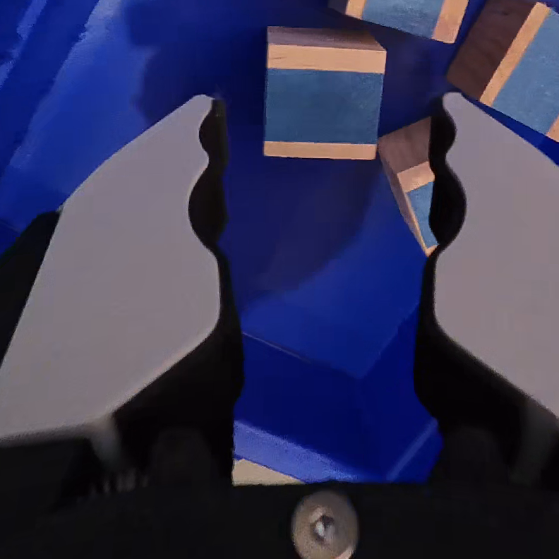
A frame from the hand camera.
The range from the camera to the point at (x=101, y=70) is 20.7cm.
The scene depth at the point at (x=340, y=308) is 27.1cm.
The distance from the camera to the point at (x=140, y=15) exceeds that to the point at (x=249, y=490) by 13.6cm.
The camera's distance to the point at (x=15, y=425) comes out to 7.2cm.
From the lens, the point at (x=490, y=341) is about 7.4cm away.
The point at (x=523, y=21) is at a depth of 16.8cm.
